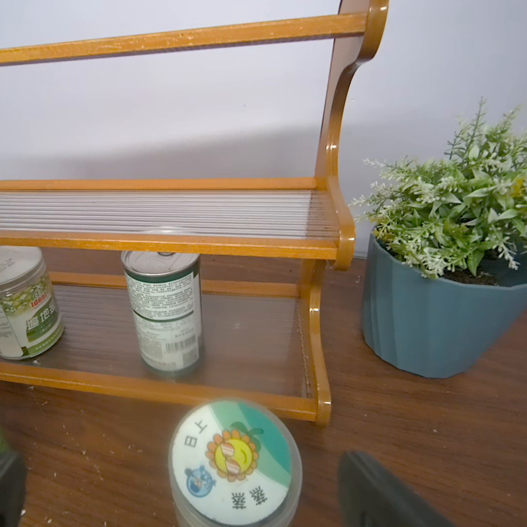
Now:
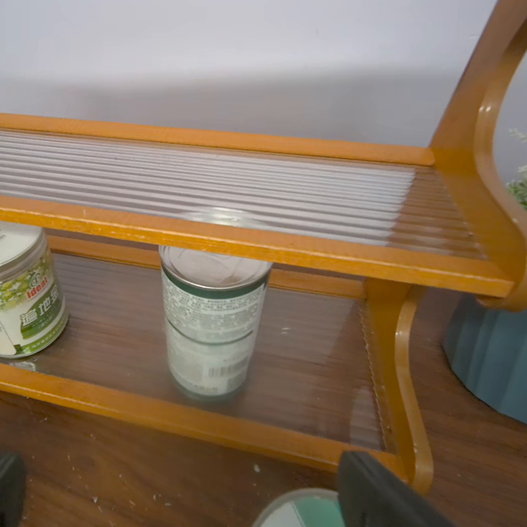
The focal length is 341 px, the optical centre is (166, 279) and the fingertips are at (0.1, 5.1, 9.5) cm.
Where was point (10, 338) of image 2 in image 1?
[18, 341]
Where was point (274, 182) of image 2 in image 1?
[202, 208]
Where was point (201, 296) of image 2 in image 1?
[149, 282]
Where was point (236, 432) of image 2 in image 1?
[190, 393]
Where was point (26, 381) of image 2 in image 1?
[30, 372]
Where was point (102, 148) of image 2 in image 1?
[83, 197]
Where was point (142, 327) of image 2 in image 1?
[123, 331]
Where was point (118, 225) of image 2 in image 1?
[91, 239]
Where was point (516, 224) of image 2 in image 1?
[337, 213]
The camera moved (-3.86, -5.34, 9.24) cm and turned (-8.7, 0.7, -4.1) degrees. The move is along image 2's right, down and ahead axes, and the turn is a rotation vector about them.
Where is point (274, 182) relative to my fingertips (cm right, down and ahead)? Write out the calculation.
In image 1: (202, 208)
Lens distortion: small
With the camera's turn undone = (202, 208) rotated by (8.7, -0.7, 4.1) degrees = (206, 155)
Shift in x = 206 - 274 = -68 px
Pixels from centre = 206 - 166 = 40 px
Depth = (focal length * move right - pixels from centre * move ahead) / shift = (341 * (-3.86) - 40 * 9.24) / (-68) = (-1316.26 - 369.6) / (-68) = -1685.86 / (-68) = 24.8 cm
Right of the camera: about 7.9 cm
Down from the camera: about -6.6 cm
From the fingertips = (right, down, depth) - fingertips = (7.9, -6.6, 24.8) - (0.1, 5.1, 9.5) = (7.8, -11.7, 15.3) cm
Between the fingers? no
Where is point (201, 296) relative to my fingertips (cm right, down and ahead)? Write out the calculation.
In image 1: (149, 282)
Lens distortion: small
With the camera's turn undone = (149, 282) rotated by (8.7, -0.7, 4.1) degrees = (146, 229)
Shift in y = 229 - 296 = -67 px
Pixels from centre = 229 - 279 = -50 px
Depth = (focal length * move down - pixels from centre * move ahead) / shift = (341 * (-5.34) - (-50) * 9.24) / (-67) = (-1820.94 - (-462)) / (-67) = -1358.94 / (-67) = 20.3 cm
Right of the camera = (x - centre x) * depth / focal length = (201 - 166) * 20.3 / 341 = 2.1 cm
Down from the camera = (y - centre y) * depth / focal length = (296 - 279) * 20.3 / 341 = 1.0 cm
From the fingertips = (right, down, depth) - fingertips = (2.1, 1.0, 20.3) - (0.1, 5.1, 9.5) = (2.0, -4.1, 10.8) cm
Between the fingers? no
